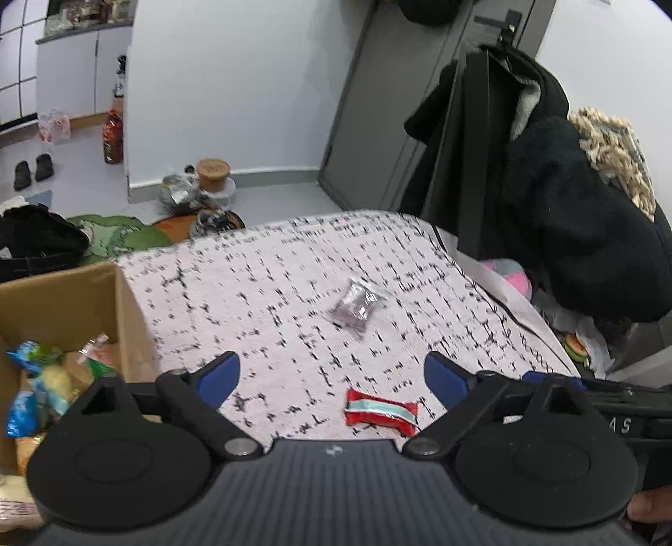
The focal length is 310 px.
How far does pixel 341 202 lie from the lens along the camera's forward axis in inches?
55.72

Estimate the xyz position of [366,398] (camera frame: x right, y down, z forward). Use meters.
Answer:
(0.029, 0.103, 0.260)

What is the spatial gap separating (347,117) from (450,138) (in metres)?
0.946

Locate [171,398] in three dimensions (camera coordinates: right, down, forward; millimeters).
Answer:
(-45, 33, 75)

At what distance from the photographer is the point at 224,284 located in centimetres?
31.8

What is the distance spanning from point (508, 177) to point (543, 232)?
0.100m

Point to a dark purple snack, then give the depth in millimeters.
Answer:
(357, 305), 312 millimeters

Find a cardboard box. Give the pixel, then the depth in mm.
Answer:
(126, 311), 182 mm

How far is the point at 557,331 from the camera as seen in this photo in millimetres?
414

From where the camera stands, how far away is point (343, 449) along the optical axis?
59mm

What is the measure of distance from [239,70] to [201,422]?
1251mm

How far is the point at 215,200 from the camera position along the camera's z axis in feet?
3.651

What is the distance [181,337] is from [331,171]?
131.5 centimetres

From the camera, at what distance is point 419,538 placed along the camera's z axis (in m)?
0.035

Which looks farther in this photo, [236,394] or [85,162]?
[85,162]

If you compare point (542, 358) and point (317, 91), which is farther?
point (317, 91)

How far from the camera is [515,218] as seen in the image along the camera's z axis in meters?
0.394

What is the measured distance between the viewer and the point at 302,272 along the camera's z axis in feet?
1.179

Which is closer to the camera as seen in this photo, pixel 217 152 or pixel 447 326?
pixel 447 326
